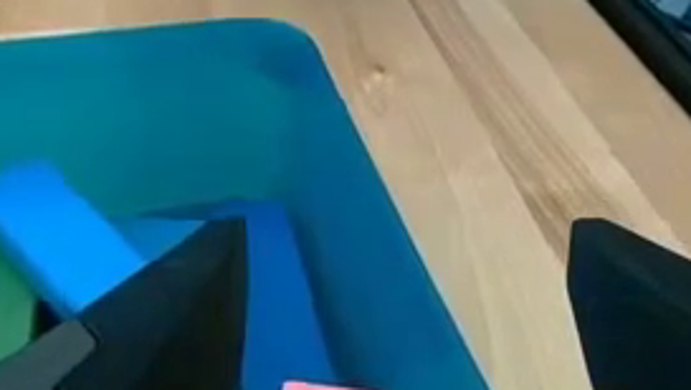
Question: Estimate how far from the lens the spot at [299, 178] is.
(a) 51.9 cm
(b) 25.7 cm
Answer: (b) 25.7 cm

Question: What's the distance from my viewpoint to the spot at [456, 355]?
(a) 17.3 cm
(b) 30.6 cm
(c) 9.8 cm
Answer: (a) 17.3 cm

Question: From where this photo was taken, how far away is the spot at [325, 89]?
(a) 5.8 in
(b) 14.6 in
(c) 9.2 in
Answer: (c) 9.2 in

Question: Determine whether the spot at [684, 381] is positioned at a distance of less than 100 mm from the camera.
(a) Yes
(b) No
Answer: (a) Yes

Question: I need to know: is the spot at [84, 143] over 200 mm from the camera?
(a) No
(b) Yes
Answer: (b) Yes

